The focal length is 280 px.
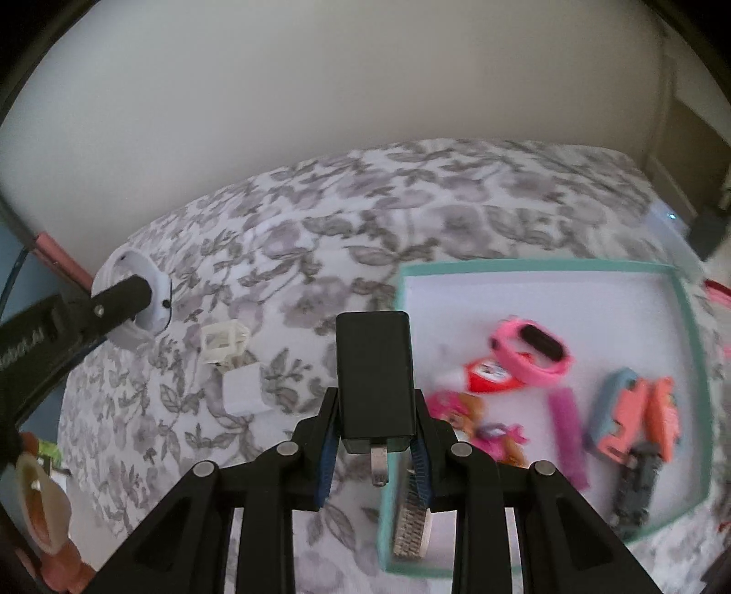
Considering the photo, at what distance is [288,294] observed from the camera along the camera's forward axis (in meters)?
0.288

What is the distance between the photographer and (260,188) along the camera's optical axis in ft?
1.376

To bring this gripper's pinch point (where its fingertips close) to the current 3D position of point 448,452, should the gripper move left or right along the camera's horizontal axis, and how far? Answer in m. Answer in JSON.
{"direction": "right", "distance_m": 0.023}

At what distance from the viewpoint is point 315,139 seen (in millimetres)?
408

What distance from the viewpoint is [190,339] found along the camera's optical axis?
0.302 metres

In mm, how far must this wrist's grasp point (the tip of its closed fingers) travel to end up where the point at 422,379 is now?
89

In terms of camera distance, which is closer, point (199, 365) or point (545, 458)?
point (545, 458)

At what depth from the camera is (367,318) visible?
0.110 metres

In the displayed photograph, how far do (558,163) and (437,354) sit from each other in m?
0.329

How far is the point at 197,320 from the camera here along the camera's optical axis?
0.314 metres

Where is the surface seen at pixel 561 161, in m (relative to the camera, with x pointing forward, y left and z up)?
(0.280, -0.270, 0.227)

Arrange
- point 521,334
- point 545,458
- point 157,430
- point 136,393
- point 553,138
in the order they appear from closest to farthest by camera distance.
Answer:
point 545,458 → point 521,334 → point 157,430 → point 136,393 → point 553,138

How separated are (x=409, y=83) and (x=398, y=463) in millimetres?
477

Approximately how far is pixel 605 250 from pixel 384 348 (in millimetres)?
275

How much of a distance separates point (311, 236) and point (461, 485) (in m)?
0.299

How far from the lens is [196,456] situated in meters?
0.228

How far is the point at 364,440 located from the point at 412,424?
17 mm

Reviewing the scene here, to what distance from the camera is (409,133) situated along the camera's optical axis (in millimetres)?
381

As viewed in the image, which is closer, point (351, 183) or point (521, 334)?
point (521, 334)

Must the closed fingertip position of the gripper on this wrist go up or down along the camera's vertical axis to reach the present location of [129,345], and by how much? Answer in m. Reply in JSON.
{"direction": "up", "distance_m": 0.025}

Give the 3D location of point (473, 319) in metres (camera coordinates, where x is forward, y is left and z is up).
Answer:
(0.219, -0.084, 0.002)

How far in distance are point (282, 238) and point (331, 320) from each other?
5.49 inches

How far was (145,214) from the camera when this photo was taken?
1.858ft

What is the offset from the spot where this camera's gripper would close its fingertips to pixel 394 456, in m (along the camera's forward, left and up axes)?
(0.045, -0.015, -0.054)

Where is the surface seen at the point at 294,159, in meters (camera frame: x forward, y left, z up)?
(0.443, 0.141, 0.300)

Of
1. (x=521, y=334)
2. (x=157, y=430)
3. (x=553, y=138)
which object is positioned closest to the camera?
(x=521, y=334)
